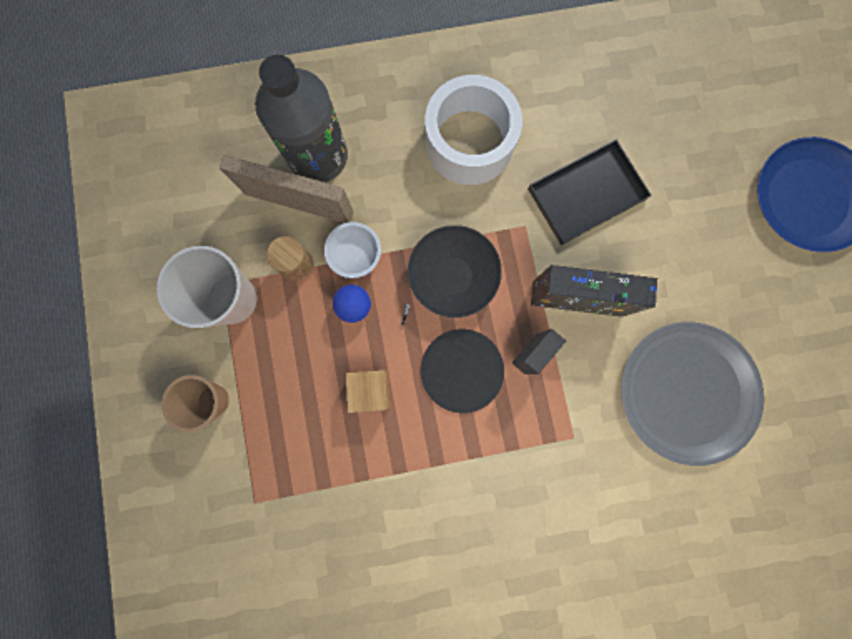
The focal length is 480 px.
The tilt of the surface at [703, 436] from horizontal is 2°.
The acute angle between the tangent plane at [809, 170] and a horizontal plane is 0°.
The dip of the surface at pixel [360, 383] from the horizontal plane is 0°.
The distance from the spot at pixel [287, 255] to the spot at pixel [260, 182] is 3 inches.
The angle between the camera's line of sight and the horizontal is 83°.
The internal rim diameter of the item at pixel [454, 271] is 4 inches.
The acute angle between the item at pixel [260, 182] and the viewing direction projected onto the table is 74°.
